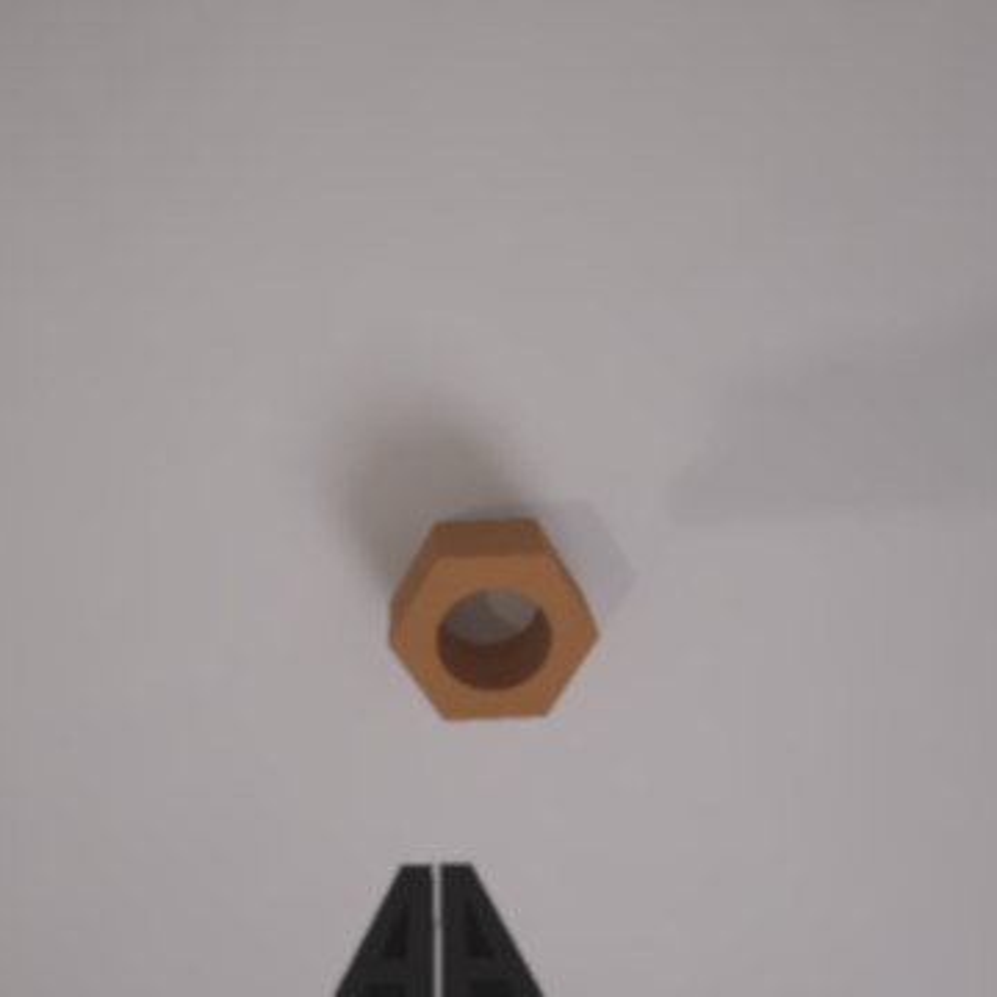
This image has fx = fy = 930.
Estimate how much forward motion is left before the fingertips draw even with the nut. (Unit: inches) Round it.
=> Approx. 3 inches.
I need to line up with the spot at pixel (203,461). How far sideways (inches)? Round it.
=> Roughly 2 inches to the left for the spot at pixel (203,461).
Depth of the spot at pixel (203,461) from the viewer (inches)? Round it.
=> About 8 inches.
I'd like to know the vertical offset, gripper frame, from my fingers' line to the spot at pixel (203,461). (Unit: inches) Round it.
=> Moving 1 inch up aligns it.
